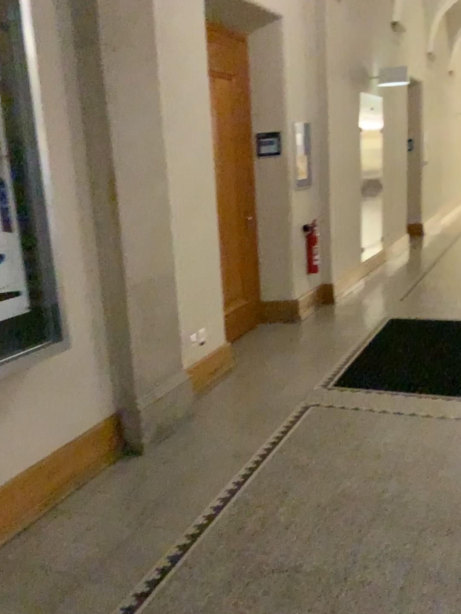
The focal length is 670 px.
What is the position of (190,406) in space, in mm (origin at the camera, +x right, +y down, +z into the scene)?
(-252, 631, 4243)

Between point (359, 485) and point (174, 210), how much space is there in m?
2.01

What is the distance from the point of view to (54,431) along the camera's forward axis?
3.13 m

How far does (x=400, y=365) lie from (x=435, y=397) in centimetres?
70

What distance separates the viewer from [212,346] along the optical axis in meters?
4.64

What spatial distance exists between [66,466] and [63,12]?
2111mm

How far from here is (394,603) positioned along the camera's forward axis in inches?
88.3

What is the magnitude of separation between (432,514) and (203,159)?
103 inches

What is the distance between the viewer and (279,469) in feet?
10.8

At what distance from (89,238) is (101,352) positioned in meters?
0.59

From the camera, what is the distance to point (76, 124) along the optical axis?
3219mm

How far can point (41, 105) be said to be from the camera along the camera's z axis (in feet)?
9.08

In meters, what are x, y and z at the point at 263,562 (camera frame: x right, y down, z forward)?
(0.12, 0.96, 2.51)

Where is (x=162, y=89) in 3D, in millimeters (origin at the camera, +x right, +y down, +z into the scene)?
(-402, -1280, 3955)

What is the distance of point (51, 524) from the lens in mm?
2890

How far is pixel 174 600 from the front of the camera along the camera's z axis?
231cm

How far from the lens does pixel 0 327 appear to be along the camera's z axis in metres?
2.68
